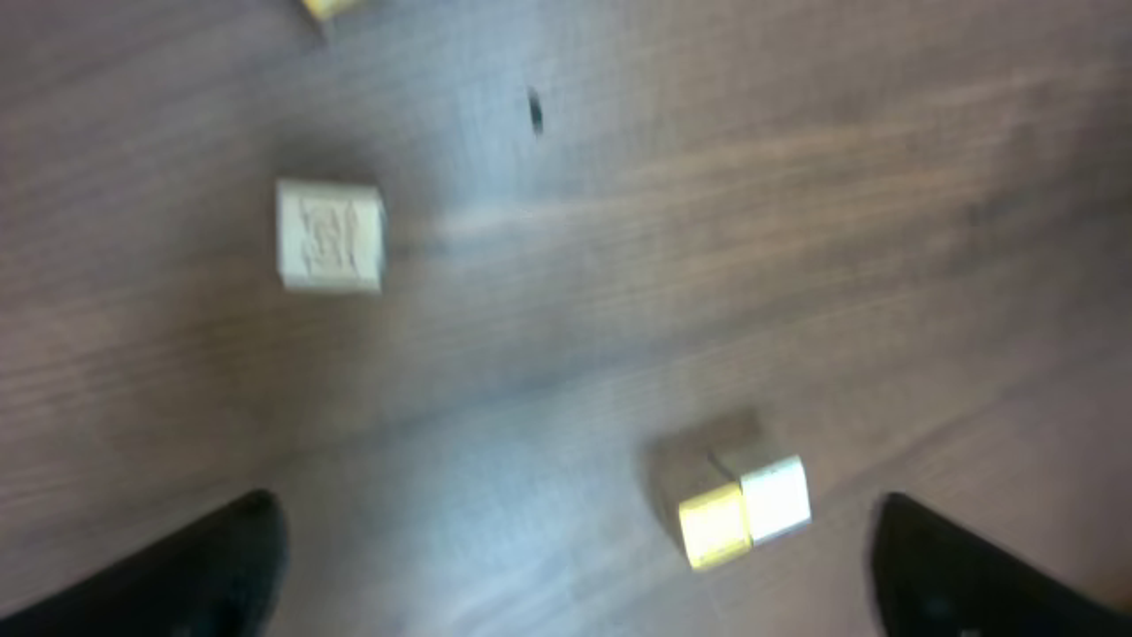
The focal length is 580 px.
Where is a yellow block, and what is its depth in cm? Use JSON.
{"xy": [713, 514], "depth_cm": 24.6}
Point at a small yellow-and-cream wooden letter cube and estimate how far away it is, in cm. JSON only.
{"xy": [331, 213], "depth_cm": 18.1}
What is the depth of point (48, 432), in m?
0.201
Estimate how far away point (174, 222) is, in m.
0.196
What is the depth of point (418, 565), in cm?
25.0
